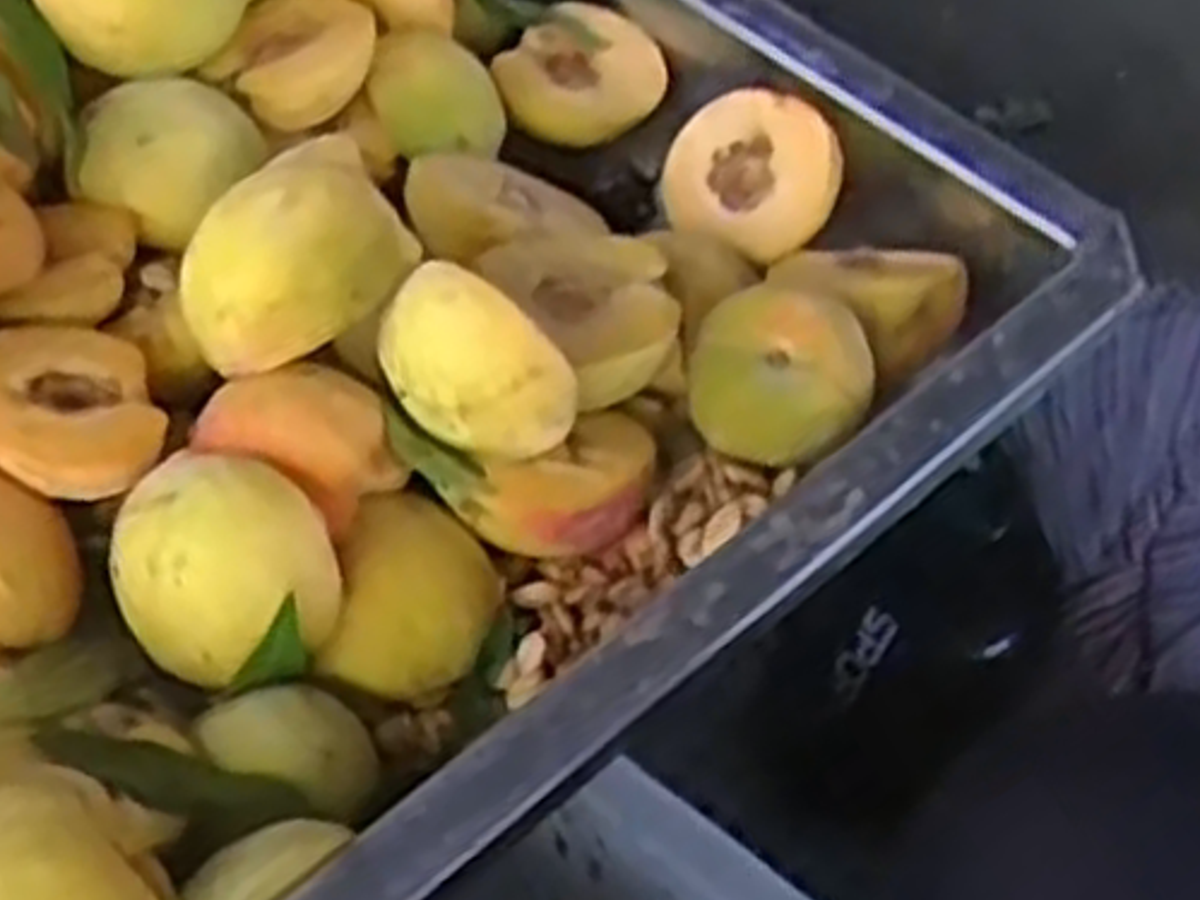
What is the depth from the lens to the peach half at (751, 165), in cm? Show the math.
Edges: (659, 175), (843, 175)
Physical span parallel to the image plane ≈ 6.3 cm
Apparent span = 843 - 659 = 184 px
Focal length ≈ 1680 px
Depth = focal length × physical span / apparent span = 1680 × 6.3 / 184 = 57.5 cm
